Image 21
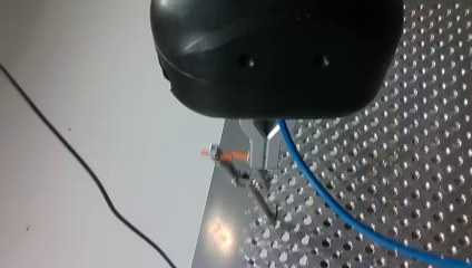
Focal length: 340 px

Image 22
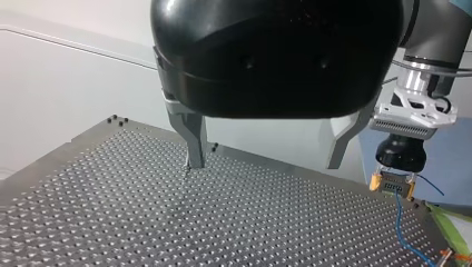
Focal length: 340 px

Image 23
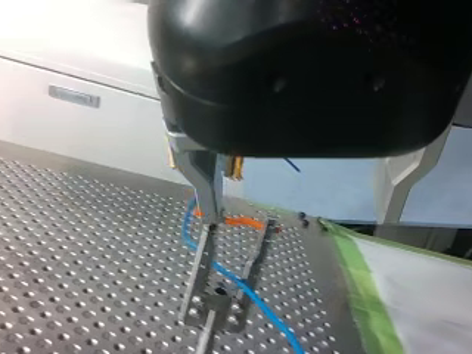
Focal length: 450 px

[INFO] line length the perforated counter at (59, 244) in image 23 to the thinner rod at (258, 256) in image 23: 30 centimeters.
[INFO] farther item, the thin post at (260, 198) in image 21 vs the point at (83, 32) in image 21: The point at (83, 32) in image 21.
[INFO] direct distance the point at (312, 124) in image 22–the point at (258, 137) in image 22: 21 centimeters.
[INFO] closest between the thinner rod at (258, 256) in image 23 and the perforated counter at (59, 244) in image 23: The thinner rod.
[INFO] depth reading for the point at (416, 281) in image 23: 58 centimeters.
